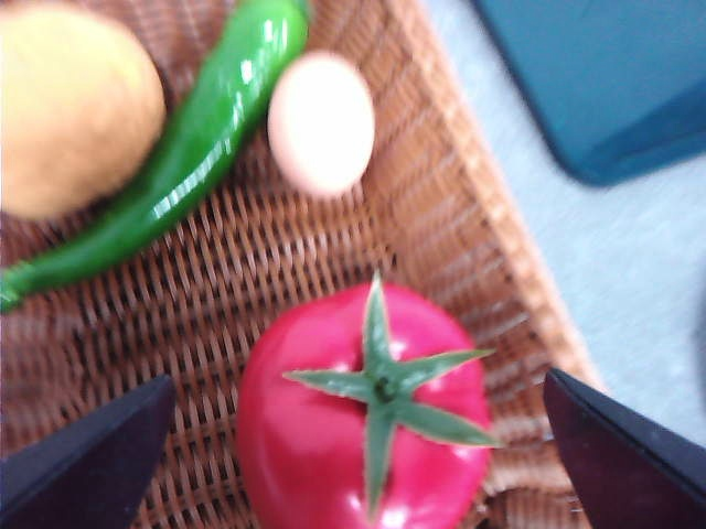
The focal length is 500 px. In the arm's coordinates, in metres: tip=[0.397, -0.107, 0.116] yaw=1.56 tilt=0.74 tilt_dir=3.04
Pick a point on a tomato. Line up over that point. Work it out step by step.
Tomato: at (364, 423)
Going straight down, the gripper lands at: (362, 389)
Offset right in the picture ~ 0.001 m
Offset up in the picture ~ -0.009 m
Picture right, in the arm's axes = (cos(yaw), sin(yaw)) = (cos(1.56), sin(1.56)) = (0.011, 1.000)
Picture up, in the arm's axes = (-sin(yaw), cos(yaw)) = (-1.000, 0.011)
Move = offset right * picture right + offset up * picture up = 0.001 * (0.011, 1.000) + (-0.009) * (-1.000, 0.011) = (0.009, 0.001) m
Goal = tip + move = (0.397, -0.107) + (0.009, 0.001) = (0.406, -0.106) m
Distance to move = sqrt(0.009**2 + 0.001**2) = 0.009 m
Lined up before the move (within 0.02 m)? 0.009 < 0.02, so yes
